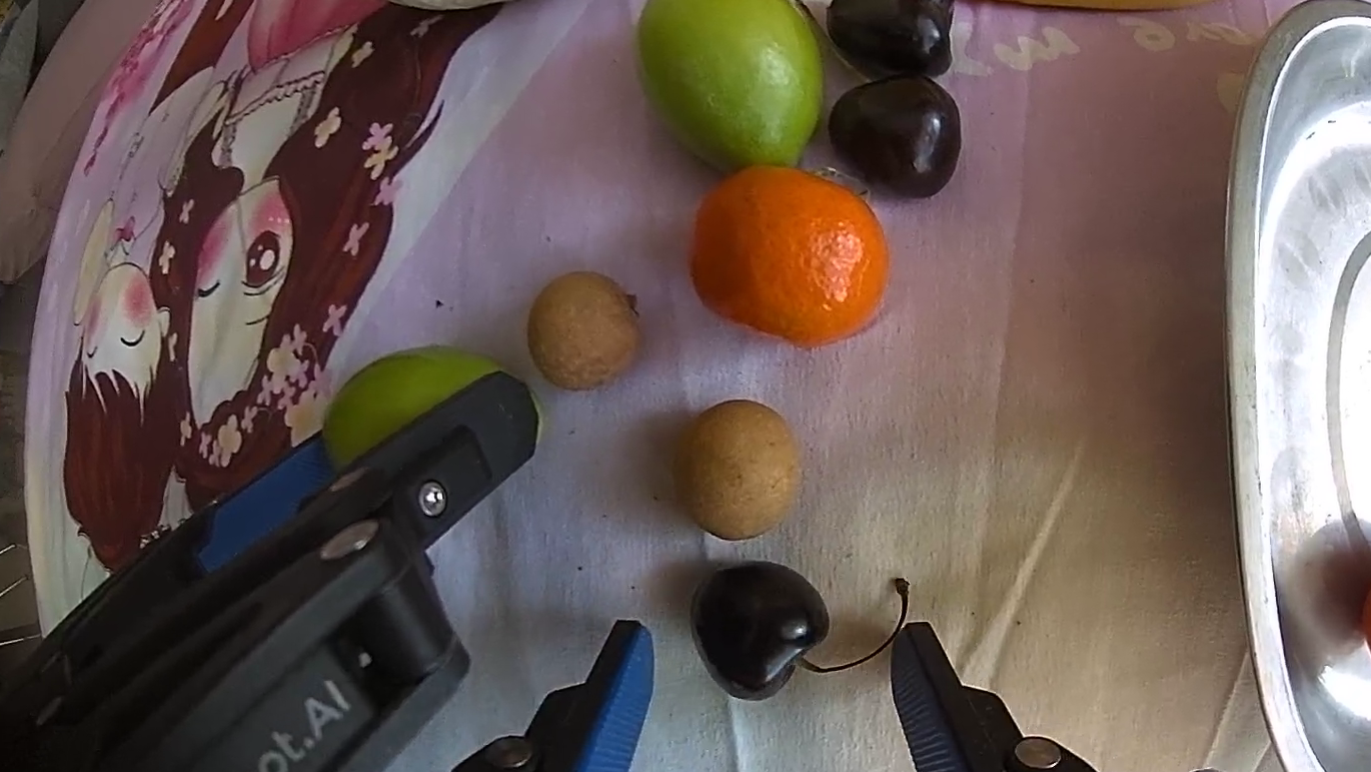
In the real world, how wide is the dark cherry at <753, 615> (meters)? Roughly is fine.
0.03 m.
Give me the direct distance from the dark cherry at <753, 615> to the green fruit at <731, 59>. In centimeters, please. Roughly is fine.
11 cm.
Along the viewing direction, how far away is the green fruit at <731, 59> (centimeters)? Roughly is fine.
10 cm.
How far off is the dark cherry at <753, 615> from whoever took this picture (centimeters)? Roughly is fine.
12 cm.
